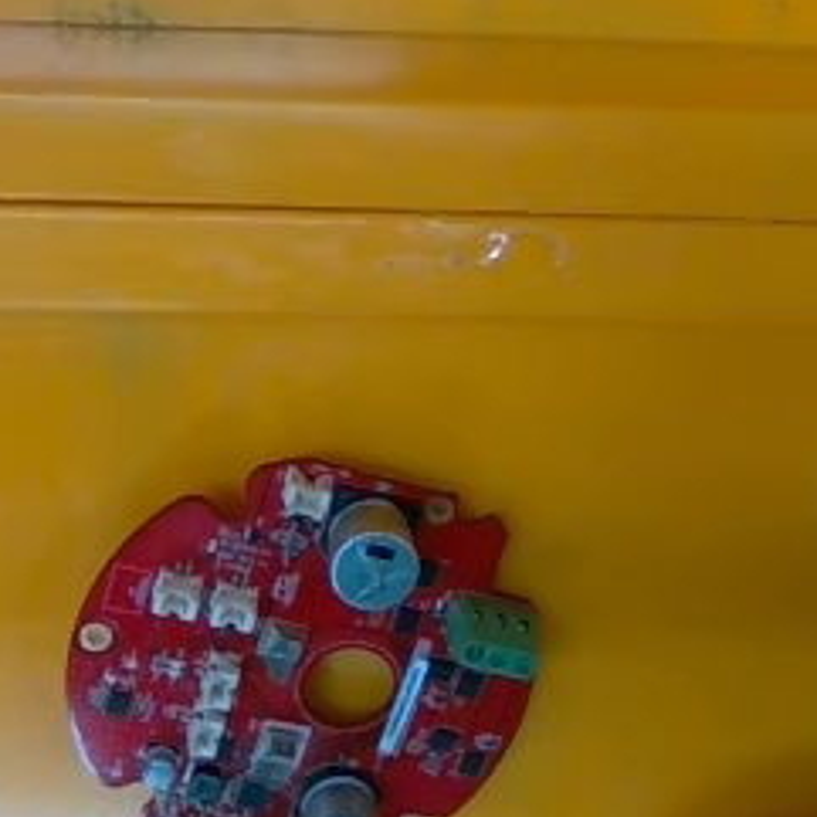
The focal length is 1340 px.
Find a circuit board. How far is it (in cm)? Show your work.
Pixel: (201, 655)
Edge pixels: (80, 739), (503, 593)
Size in the image = √((503 - 80)² + (739 - 593)²) = 447 px
Real size ≈ 8.8 cm
Distance = focal length · real size / size in the image = 1340 · 8.8 / 447 = 26.4 cm
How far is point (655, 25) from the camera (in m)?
0.241
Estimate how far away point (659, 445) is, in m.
0.264
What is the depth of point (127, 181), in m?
0.181
